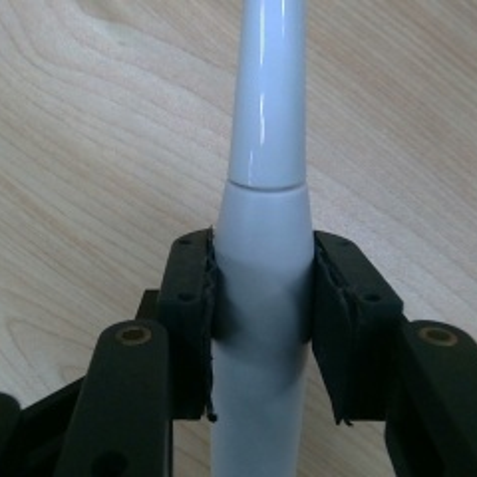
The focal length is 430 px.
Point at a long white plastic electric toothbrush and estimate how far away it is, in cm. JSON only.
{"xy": [263, 229], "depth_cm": 8.4}
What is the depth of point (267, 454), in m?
0.108
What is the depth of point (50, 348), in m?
0.172
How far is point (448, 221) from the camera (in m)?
0.164
